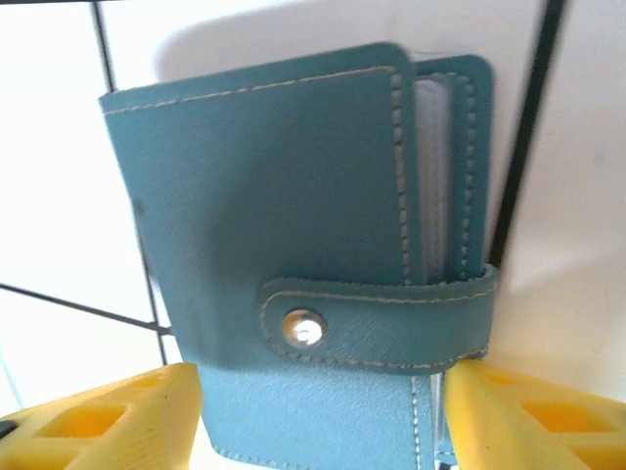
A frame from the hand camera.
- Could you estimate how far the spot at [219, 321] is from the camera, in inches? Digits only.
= 3.7
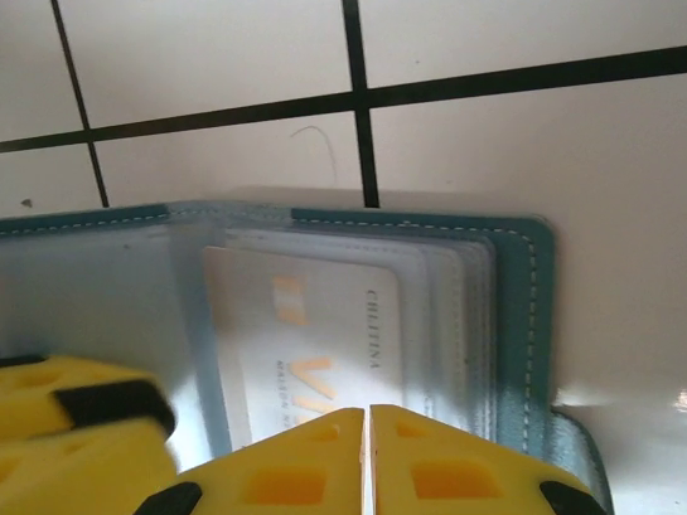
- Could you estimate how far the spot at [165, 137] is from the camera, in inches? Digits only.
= 5.4
